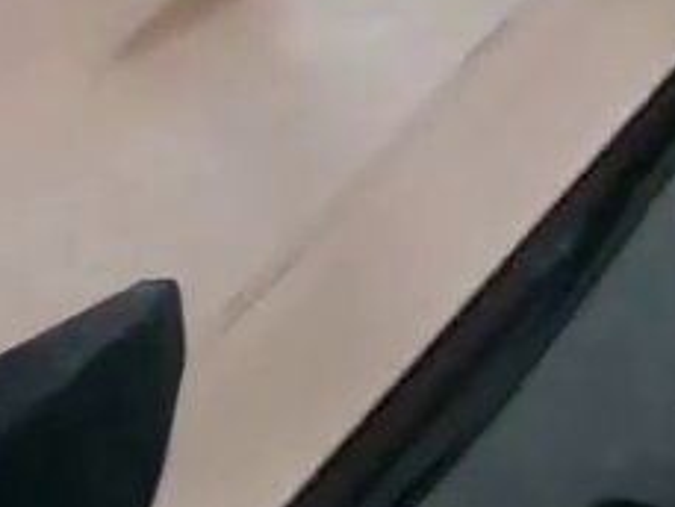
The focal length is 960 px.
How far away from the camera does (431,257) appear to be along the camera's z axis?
296 millimetres

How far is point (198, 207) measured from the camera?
0.28m

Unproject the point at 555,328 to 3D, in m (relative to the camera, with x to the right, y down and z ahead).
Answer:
(0.068, 0.023, 0.295)

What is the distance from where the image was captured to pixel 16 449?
2.89 inches

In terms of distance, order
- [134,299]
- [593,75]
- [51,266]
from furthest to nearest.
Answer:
[593,75] > [51,266] > [134,299]

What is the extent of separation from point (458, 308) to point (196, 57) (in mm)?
110

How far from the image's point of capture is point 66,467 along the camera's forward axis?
82mm

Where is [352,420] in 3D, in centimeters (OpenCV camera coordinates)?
(0.5, 4.9, 28.9)

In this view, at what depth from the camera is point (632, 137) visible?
0.992 feet

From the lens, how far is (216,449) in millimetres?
283

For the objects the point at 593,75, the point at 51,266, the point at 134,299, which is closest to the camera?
the point at 134,299

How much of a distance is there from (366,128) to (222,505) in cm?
11.8

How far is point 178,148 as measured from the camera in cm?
28.5

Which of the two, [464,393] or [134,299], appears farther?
[464,393]

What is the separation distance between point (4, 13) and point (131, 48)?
0.04 meters

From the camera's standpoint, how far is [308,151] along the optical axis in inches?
11.46

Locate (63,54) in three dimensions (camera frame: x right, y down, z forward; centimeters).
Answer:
(-7.9, -5.8, 28.0)

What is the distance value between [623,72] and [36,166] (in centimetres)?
18.7

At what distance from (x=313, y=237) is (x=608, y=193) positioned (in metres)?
0.09

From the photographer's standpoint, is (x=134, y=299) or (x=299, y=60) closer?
(x=134, y=299)

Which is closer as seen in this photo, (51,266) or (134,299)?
(134,299)

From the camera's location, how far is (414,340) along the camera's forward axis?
0.29 m
